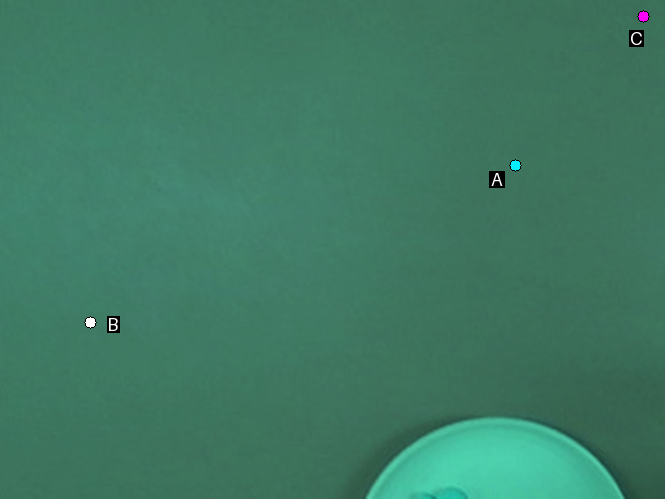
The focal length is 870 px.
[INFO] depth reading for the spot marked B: 637 mm
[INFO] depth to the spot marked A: 615 mm
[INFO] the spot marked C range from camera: 611 mm
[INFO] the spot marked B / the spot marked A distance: 317 mm
